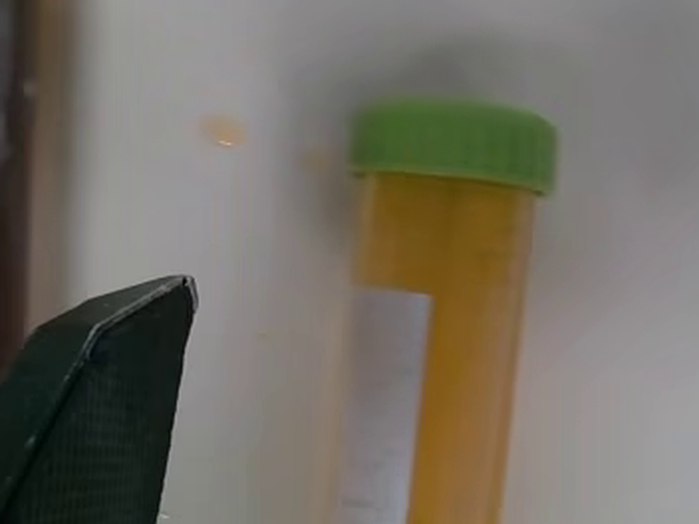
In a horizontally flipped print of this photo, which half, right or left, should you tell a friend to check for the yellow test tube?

left

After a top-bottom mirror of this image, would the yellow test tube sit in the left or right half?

right

